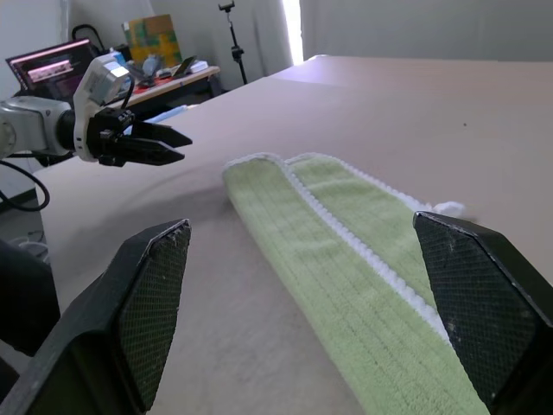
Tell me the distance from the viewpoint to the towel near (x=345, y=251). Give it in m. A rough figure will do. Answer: 0.28 metres
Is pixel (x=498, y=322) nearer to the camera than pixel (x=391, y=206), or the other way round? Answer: Pixel (x=498, y=322)
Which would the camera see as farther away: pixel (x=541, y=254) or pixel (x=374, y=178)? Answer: Pixel (x=374, y=178)
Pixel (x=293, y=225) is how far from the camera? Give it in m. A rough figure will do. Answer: 0.32 metres
